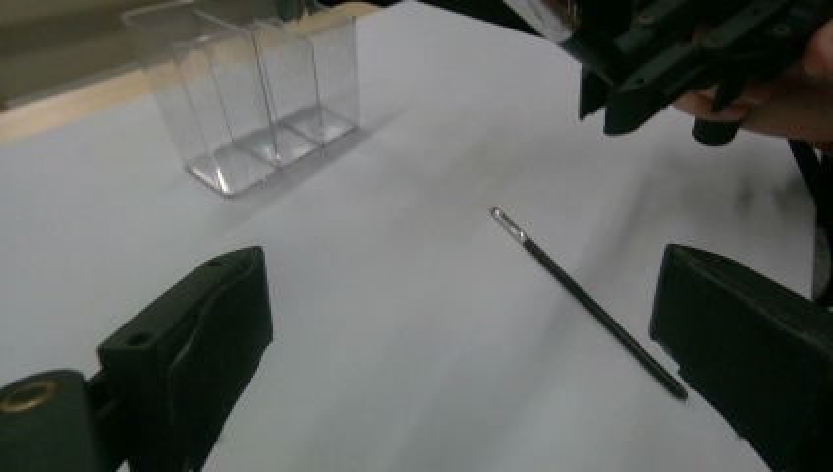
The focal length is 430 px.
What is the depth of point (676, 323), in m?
0.083
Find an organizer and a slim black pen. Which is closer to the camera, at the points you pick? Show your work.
Organizer: at (250, 63), depth ~ 24.3 cm
Slim black pen: at (637, 351), depth ~ 21.3 cm
Comparison: 21.3 < 24.3
Closer: slim black pen
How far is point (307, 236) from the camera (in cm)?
26.0
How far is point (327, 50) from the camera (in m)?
0.283
